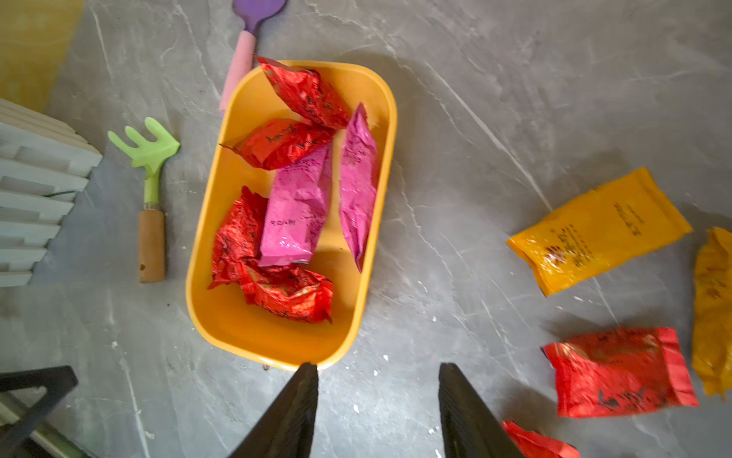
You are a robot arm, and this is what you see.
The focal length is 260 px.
> Is the spot at (586, 334) located more distant from the camera compared to the spot at (418, 80)?
No.
> Based on this photo, what's the distance between the spot at (418, 80) and the spot at (455, 377)? Reply in plain English.
Close to 27.6cm.
> Is the spot at (455, 377) or is the spot at (553, 274) the farther one from the camera? Reply in plain English.
The farther one is the spot at (553, 274).
